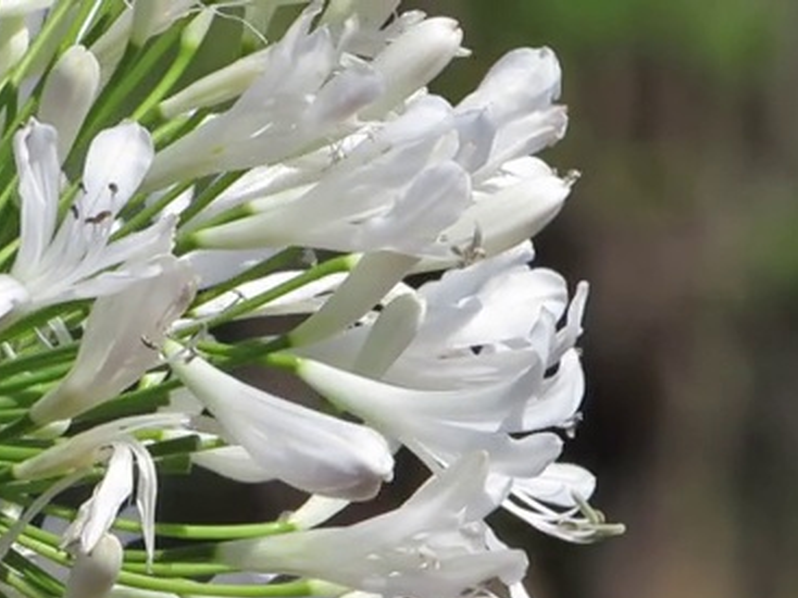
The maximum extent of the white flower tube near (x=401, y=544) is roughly 4.4 cm.
